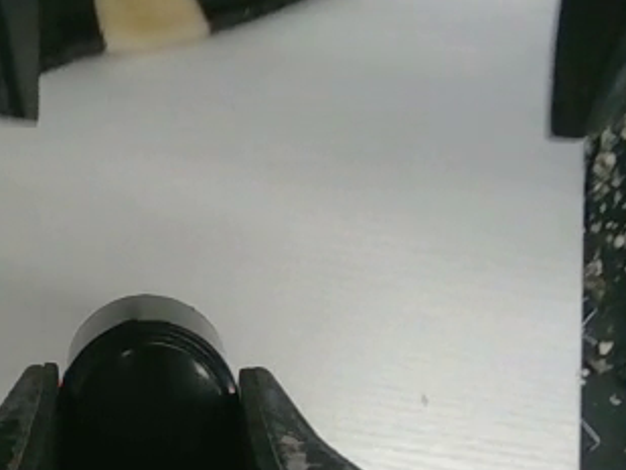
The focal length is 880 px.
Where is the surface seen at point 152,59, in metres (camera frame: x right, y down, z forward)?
(-0.063, -0.068, 0.340)

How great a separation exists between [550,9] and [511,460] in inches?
7.30

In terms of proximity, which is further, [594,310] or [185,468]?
[594,310]

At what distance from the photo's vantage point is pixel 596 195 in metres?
0.36

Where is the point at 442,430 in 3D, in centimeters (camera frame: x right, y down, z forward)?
(4.1, 6.5, 29.8)

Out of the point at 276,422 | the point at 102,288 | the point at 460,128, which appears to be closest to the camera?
the point at 276,422

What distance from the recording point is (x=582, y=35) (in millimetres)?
142

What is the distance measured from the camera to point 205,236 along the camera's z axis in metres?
0.31

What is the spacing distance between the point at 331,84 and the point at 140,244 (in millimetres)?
99

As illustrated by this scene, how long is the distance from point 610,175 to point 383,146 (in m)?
0.09

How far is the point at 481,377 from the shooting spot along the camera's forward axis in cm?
30.8

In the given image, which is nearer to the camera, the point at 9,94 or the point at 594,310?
the point at 9,94

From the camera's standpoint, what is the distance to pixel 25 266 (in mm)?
299

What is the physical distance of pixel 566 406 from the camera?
1.011 ft

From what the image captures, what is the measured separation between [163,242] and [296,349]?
0.199 ft

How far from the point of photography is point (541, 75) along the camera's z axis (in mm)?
363

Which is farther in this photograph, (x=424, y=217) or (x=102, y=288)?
(x=424, y=217)

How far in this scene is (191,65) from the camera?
0.34 metres

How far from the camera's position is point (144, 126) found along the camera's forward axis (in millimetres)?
328

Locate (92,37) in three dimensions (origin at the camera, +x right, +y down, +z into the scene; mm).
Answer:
(-85, -75, 328)

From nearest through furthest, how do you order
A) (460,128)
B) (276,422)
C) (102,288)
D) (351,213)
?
(276,422)
(102,288)
(351,213)
(460,128)

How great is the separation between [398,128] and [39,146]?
0.14 metres

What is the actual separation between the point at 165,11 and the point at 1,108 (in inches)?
8.48
